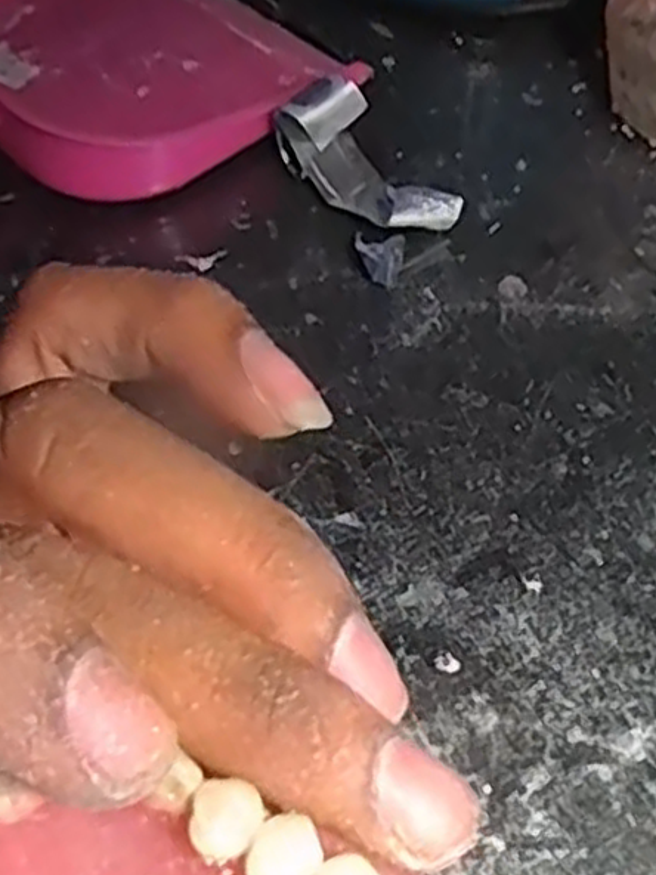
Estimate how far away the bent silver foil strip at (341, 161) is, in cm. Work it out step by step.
Opposite edges: (308, 87), (443, 233)
Actual size ≈ 7.2 cm
Size in pixels = √((443 - 308)² + (233 - 87)²) = 199 px
Focal length ≈ 1000 px
Depth = focal length · actual size / size in pixels = 1000 · 7.2 / 199 = 36.2 cm
